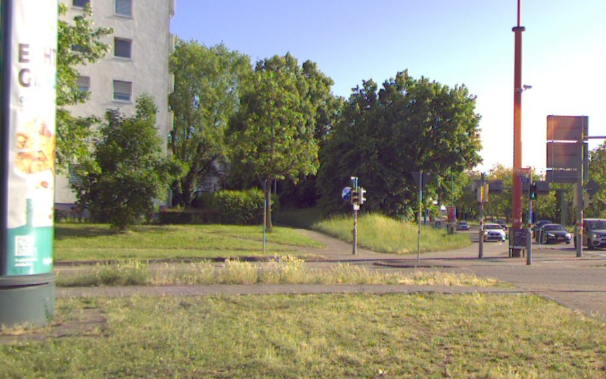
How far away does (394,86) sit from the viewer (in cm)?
5842

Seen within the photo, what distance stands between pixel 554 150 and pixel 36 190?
2801cm

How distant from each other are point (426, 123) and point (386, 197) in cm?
663

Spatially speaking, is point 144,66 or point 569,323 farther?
point 144,66

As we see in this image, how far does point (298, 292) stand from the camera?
10.3m

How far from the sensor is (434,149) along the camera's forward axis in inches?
2069

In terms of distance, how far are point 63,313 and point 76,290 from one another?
2.35 metres

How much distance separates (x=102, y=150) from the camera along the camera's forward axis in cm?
3401

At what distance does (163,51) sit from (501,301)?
41.4m

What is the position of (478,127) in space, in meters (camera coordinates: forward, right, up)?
(56.77, 15.09, 5.11)

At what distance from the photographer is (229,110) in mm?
69296

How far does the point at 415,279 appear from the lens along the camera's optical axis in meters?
11.9

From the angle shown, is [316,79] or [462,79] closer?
[462,79]

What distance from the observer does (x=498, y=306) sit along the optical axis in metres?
9.53

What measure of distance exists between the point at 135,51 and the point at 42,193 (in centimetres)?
4128

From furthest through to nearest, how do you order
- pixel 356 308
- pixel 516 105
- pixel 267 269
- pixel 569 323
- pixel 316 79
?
pixel 316 79, pixel 516 105, pixel 267 269, pixel 356 308, pixel 569 323

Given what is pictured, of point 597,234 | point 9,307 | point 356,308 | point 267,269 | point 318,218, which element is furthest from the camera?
point 318,218

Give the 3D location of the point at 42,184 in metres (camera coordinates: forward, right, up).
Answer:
(7.94, -2.89, 0.05)

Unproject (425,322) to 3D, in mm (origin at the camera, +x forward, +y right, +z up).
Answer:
(8136, 1513, -1572)

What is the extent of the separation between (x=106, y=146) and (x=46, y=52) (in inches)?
1030

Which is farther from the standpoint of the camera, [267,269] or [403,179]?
[403,179]

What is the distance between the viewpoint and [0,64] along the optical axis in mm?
7439

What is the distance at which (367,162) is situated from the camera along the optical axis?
162ft
